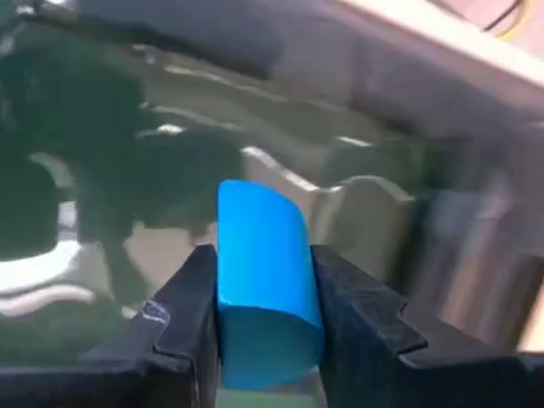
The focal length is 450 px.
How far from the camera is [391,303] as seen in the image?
77 mm

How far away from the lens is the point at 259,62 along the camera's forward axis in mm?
184

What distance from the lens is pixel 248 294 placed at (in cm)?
8.1

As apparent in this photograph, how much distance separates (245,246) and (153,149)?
0.10 meters

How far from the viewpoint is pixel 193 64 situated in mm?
176

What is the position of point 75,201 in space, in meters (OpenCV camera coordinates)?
(-0.076, -0.001, 0.166)

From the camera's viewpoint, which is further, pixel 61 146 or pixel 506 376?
pixel 61 146

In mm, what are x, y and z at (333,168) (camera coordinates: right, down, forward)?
(28, -16, 206)

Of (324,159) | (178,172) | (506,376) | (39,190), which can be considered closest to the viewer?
(506,376)

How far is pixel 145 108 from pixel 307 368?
4.66 inches

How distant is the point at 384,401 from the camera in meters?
0.07

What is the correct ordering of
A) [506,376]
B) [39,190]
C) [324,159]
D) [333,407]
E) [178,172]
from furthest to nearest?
[324,159], [178,172], [39,190], [333,407], [506,376]

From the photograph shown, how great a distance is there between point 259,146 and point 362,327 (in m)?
0.13

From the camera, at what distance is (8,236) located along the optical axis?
0.16 meters

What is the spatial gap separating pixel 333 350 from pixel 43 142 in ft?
0.42

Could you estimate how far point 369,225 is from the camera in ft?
0.72

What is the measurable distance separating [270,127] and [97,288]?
0.10 metres

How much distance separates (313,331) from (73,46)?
13.3 centimetres

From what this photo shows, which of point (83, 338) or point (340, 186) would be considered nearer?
point (83, 338)

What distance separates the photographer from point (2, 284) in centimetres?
16.0

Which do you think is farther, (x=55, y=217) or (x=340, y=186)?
(x=340, y=186)

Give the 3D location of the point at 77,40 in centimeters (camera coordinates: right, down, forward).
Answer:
(-7.0, -5.9, 15.4)

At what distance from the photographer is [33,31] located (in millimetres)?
148
